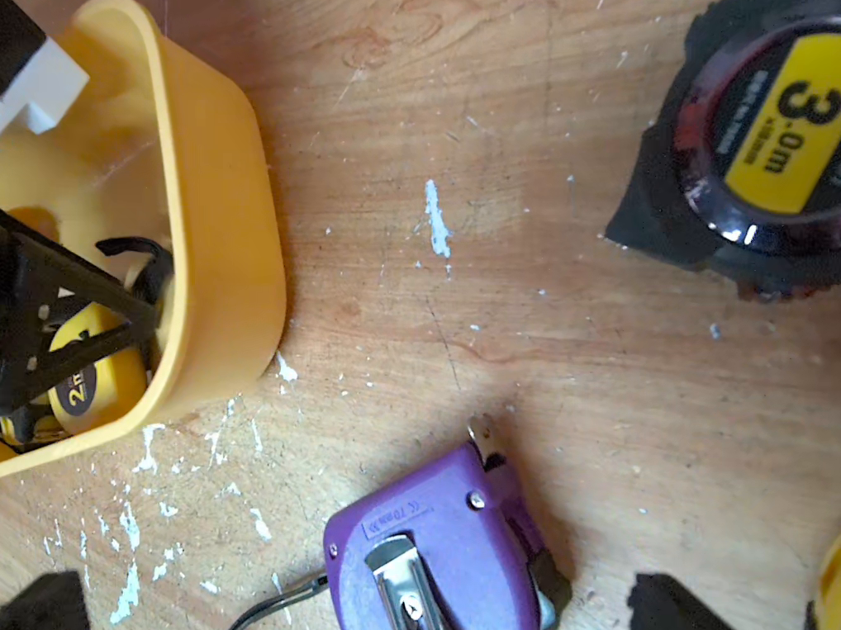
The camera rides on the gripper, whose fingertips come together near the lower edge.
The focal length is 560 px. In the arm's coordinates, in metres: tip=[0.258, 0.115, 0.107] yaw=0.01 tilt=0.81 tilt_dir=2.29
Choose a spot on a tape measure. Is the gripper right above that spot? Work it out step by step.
Tape measure: pixel (115, 388)
Where the gripper would land: (524, 510)
Error right in the picture ≈ -0.195 m
Error up in the picture ≈ 0.028 m
Picture right, in the arm's axes = (cos(yaw), sin(yaw)) = (cos(0.01), sin(0.01)) = (1.000, 0.010)
Picture up, in the arm's axes = (-sin(yaw), cos(yaw)) = (-0.010, 1.000)
Move = error right · picture right + error up · picture up = -0.195 · (1.000, 0.010) + 0.028 · (-0.010, 1.000) = (-0.195, 0.026) m
New position = tip + move = (0.258, 0.115) + (-0.195, 0.026) = (0.063, 0.141) m
Distance to move = √((-0.195)² + 0.026²) = 0.197 m
Lined up (within 0.02 m)? 0.197 ≥ 0.02, so no
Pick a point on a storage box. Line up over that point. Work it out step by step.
Storage box: pixel (223, 221)
Where the gripper would land: (524, 510)
Error right in the picture ≈ -0.102 m
Error up in the picture ≈ 0.088 m
Picture right, in the arm's axes = (cos(yaw), sin(yaw)) = (cos(0.01), sin(0.01)) = (1.000, 0.010)
Picture up, in the arm's axes = (-sin(yaw), cos(yaw)) = (-0.010, 1.000)
Move = error right · picture right + error up · picture up = -0.102 · (1.000, 0.010) + 0.088 · (-0.010, 1.000) = (-0.103, 0.087) m
New position = tip + move = (0.258, 0.115) + (-0.103, 0.087) = (0.155, 0.202) m
Distance to move = √((-0.103)² + 0.087²) = 0.135 m
Lined up before the move (within 0.02 m)? 0.135 ≥ 0.02, so no
